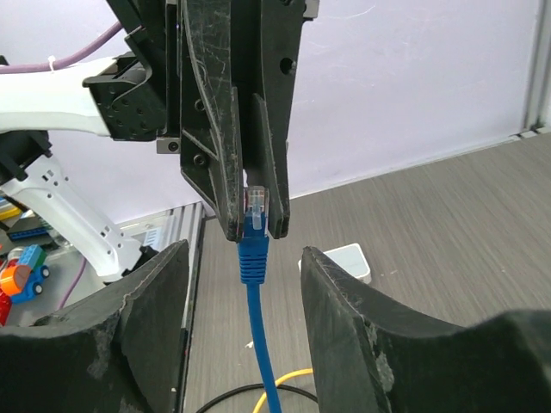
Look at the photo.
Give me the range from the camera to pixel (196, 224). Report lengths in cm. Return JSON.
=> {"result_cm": 82.0}
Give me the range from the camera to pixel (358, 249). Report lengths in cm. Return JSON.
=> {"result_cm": 61.5}
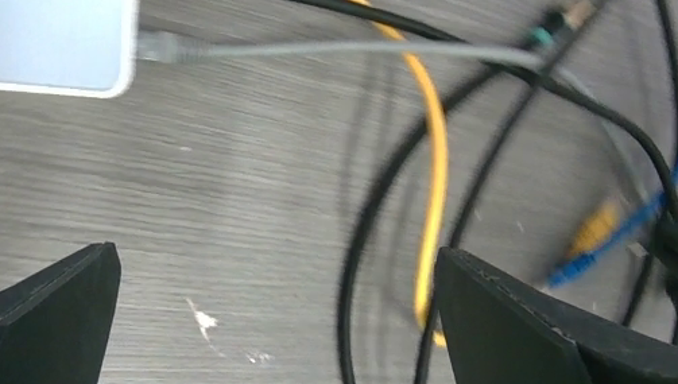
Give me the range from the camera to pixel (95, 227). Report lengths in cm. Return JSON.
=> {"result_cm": 24.2}
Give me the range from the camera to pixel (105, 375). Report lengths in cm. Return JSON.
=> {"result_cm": 25.5}
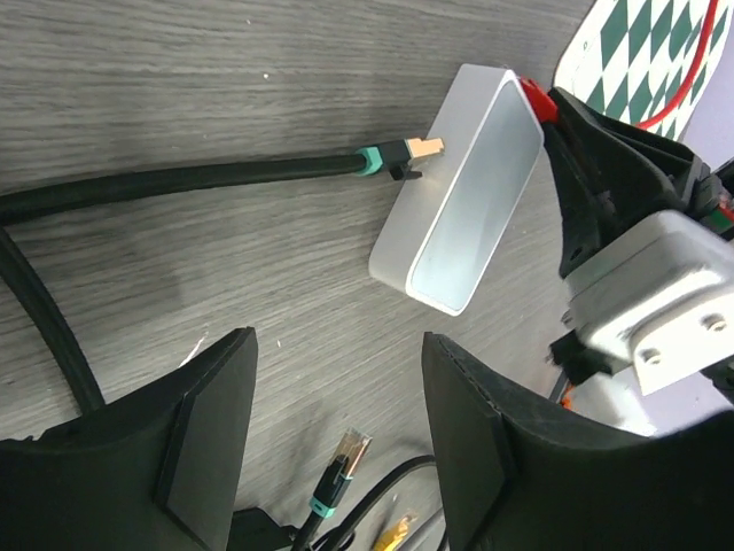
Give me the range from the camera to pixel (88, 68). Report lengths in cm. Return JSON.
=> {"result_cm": 11.1}
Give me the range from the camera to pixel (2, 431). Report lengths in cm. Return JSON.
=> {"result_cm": 12.6}
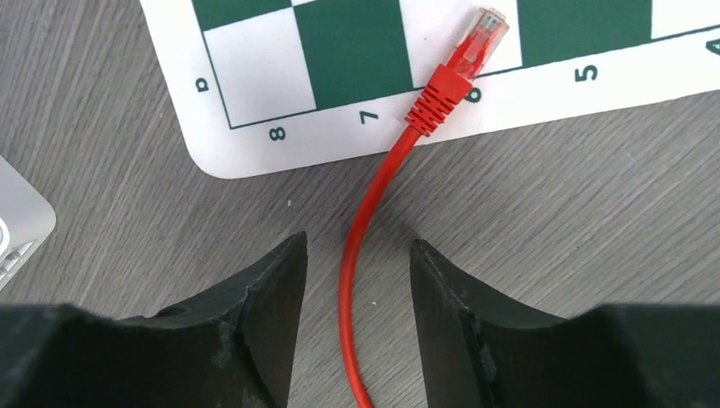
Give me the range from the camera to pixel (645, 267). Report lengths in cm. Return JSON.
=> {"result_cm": 13.9}
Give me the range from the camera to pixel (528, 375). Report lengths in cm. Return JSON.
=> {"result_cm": 5.0}
